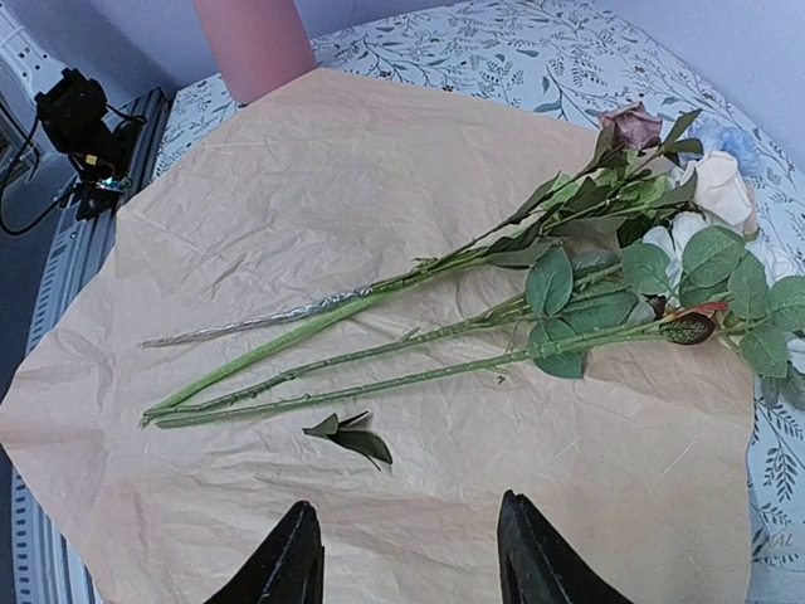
Q: How far across, left or right, is the dark green leaf @ (764,349) from the jaws?
A. 0.221 m right
B. 0.221 m left
A: A
Q: How far across, left or right, is the paper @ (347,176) from the jaws?
A. 0.050 m left
B. 0.050 m right
A: A
Q: wrist view, how much up or down to line the jaws with the paper?
A. 0.030 m down
B. 0.030 m up
A: B
